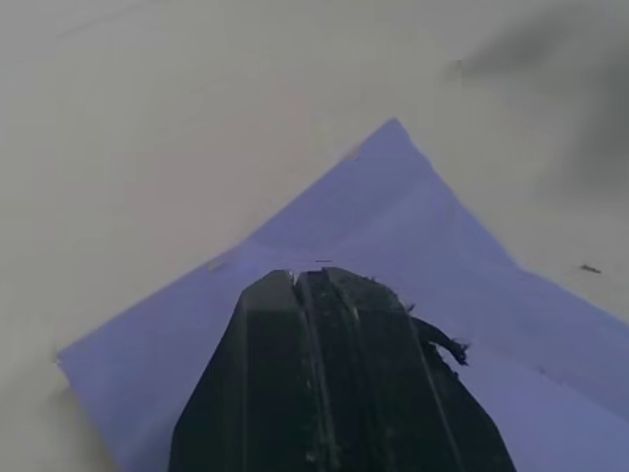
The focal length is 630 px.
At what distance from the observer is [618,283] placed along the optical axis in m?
0.202

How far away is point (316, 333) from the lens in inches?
2.75

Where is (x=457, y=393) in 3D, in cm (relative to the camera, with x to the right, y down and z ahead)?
(1.5, 1.7, 6.7)

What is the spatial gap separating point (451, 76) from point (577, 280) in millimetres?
121

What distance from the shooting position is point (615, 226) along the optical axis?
226 millimetres

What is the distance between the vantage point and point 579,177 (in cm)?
24.2

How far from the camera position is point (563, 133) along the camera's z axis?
263mm

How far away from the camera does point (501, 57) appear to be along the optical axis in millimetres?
299

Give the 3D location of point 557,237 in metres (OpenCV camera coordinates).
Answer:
(0.079, 0.001, 0.212)

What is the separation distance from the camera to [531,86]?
28.6 centimetres

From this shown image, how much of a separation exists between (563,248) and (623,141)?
0.087m

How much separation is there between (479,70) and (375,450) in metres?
0.257

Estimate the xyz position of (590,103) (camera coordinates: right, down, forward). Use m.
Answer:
(0.120, -0.058, 0.282)

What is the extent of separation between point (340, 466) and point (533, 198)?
18.7cm

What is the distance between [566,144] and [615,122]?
3.5 cm

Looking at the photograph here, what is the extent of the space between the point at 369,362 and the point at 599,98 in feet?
0.859

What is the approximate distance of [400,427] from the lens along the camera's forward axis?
6.2 cm

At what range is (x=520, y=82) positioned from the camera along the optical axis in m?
0.286
